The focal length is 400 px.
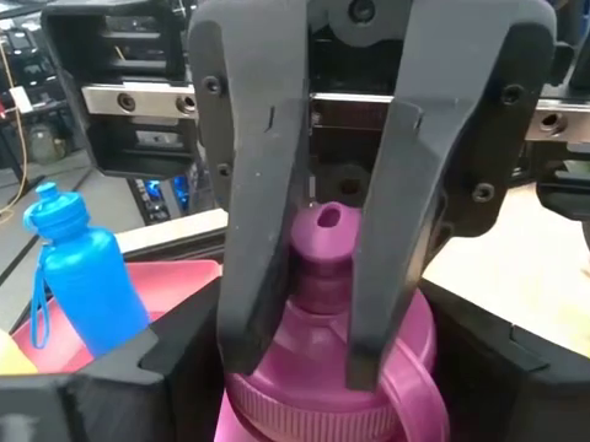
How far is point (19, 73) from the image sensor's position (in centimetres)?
353.7

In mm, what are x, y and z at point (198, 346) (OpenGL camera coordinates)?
(-18, -23, -72)

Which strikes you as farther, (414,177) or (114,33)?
(114,33)

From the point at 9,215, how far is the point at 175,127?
416.1 centimetres

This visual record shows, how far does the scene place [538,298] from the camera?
38.5 centimetres

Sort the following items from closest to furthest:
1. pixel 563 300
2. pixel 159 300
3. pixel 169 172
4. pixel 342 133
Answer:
1. pixel 342 133
2. pixel 169 172
3. pixel 563 300
4. pixel 159 300

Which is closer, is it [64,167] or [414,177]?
[414,177]

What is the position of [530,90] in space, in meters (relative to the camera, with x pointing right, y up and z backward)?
(0.050, 0.028, -0.086)

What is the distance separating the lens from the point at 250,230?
0.201 ft

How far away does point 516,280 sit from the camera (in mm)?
413

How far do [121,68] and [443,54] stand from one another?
100 mm

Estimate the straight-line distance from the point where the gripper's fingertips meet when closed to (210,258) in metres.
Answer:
0.458

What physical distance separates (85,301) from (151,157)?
0.279m

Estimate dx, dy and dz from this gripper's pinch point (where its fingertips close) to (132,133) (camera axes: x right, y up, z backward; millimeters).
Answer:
(-66, 52, -31)

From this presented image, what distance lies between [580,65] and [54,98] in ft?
13.389

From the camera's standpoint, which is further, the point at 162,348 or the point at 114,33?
the point at 114,33

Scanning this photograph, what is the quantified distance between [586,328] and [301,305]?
1.249ft

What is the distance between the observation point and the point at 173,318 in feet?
0.253

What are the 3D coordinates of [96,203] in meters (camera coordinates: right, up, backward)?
(-1.552, 0.139, -3.061)

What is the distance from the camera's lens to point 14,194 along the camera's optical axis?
3697 millimetres

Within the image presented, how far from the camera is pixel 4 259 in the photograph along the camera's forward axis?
2.704 m

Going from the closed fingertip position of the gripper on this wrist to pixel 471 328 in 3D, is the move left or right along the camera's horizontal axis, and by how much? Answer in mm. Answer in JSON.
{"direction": "right", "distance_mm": 25}

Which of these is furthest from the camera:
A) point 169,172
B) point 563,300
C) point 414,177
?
point 563,300

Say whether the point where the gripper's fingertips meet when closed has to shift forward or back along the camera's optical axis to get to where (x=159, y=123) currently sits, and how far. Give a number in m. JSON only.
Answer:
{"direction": "forward", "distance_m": 0.027}

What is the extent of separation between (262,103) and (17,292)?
2.772 metres

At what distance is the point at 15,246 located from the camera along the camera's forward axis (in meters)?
2.860

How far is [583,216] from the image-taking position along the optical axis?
11.4 centimetres
